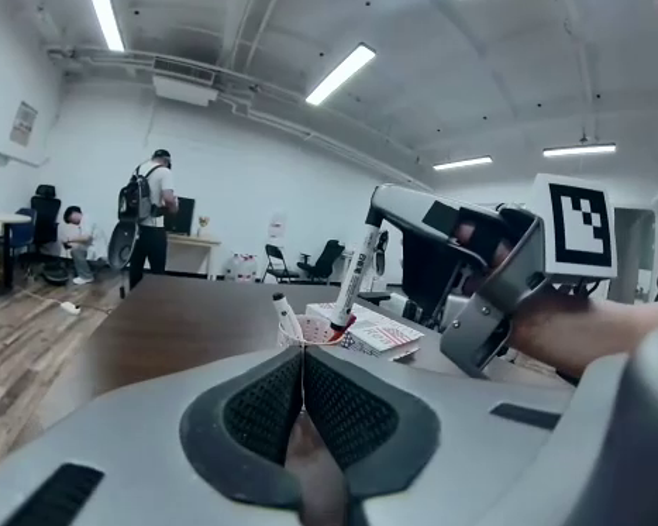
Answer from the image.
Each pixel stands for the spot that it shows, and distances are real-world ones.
[INFO] distance from the spot at pixel <283, 102> to the spot at pixel <334, 155>: 1.47 m
[INFO] farther of the spot at pixel <385, 337> and the spot at pixel <240, 212>: The spot at pixel <240, 212>
[INFO] the spot at pixel <309, 110> depth value: 3.45 m
[INFO] the spot at pixel <334, 155> z distance from camera: 4.09 m
[INFO] depth at the spot at pixel <261, 129>: 3.20 m
